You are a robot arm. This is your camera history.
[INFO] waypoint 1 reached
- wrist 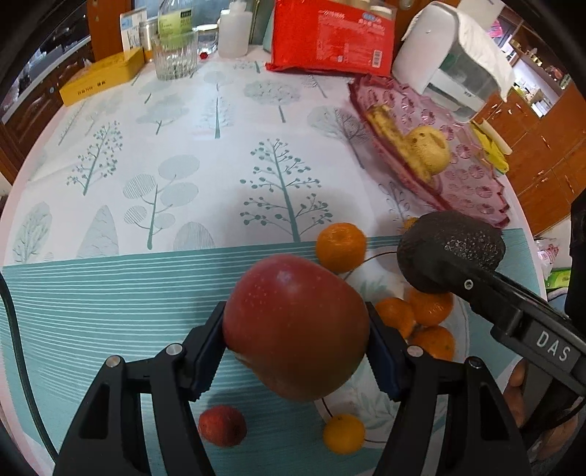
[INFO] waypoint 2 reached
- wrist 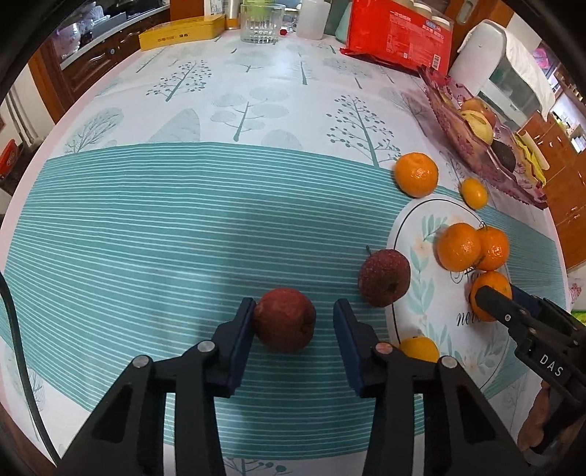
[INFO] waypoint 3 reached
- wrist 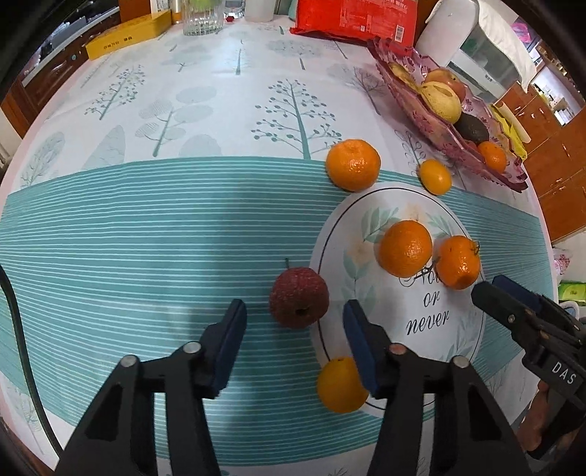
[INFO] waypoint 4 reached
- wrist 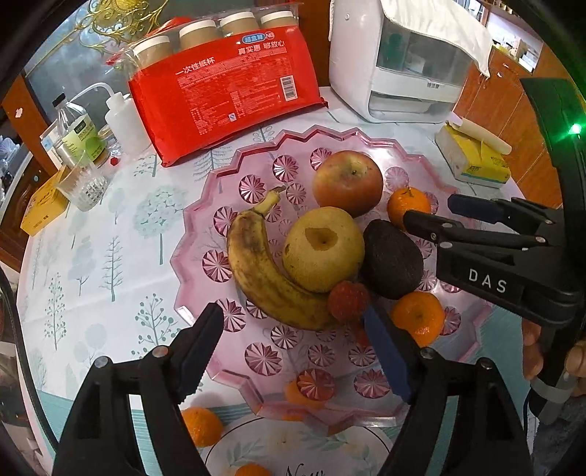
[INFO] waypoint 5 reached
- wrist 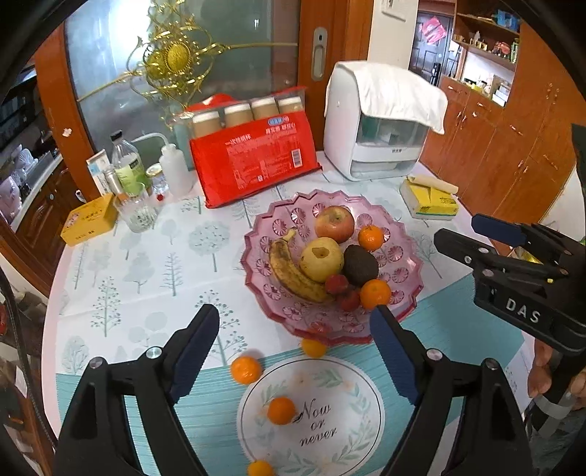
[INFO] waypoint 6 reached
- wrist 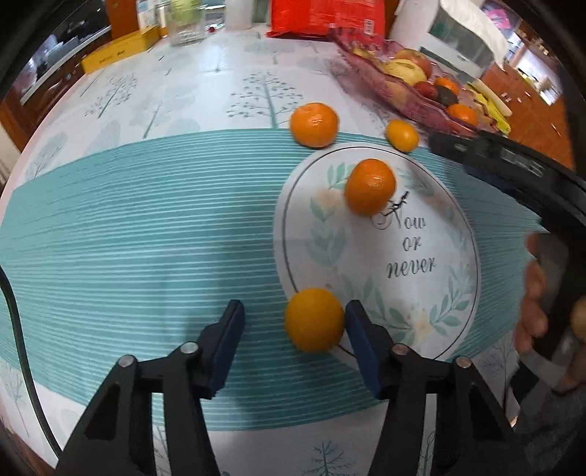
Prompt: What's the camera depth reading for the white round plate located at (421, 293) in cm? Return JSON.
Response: {"estimate_cm": 14.8}

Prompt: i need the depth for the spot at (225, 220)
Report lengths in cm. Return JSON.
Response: {"estimate_cm": 14.5}

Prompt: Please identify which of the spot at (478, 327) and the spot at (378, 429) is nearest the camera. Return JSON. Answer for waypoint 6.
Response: {"estimate": "spot at (378, 429)"}

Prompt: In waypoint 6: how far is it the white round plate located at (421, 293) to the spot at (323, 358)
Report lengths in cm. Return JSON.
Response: {"estimate_cm": 8.9}

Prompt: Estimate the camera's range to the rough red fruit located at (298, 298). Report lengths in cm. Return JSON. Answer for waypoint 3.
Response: {"estimate_cm": 11.1}

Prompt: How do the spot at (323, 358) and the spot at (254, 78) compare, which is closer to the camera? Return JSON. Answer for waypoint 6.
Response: {"estimate": "spot at (323, 358)"}

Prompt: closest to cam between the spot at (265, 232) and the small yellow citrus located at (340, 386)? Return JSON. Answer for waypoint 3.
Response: {"estimate": "small yellow citrus located at (340, 386)"}

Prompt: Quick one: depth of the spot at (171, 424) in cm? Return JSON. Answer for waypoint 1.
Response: {"estimate_cm": 4.1}

